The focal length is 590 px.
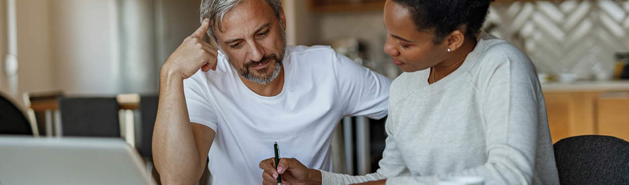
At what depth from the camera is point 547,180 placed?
4.17 feet

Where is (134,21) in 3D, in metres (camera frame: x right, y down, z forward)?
(-1.83, -0.72, 6.04)

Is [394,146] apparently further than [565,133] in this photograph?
No

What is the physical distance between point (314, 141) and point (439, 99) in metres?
0.56

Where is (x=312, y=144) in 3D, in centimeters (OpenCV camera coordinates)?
(-1, 16, 181)

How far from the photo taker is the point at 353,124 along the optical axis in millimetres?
4340

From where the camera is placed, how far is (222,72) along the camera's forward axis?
1.79 meters

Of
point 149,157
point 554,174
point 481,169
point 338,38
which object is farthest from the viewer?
point 338,38

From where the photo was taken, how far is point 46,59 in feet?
19.8

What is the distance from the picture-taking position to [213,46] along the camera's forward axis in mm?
1669

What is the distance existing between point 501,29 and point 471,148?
3895mm

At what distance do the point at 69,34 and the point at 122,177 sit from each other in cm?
583

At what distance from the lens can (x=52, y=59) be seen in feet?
20.2

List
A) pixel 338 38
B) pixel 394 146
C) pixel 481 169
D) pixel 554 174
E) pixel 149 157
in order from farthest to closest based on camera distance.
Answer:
1. pixel 338 38
2. pixel 149 157
3. pixel 394 146
4. pixel 554 174
5. pixel 481 169

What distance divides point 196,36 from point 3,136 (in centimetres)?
78

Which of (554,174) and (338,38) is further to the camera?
(338,38)

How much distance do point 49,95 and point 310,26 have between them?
2299 millimetres

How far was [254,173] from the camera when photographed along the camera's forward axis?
1.81 metres

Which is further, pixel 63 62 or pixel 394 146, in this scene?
pixel 63 62

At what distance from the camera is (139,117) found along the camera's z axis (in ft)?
12.9

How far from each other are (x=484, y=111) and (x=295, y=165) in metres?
0.55

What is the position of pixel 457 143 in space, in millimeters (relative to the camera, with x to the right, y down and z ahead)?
(314, 113, 1299)

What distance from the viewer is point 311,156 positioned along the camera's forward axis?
1.82m
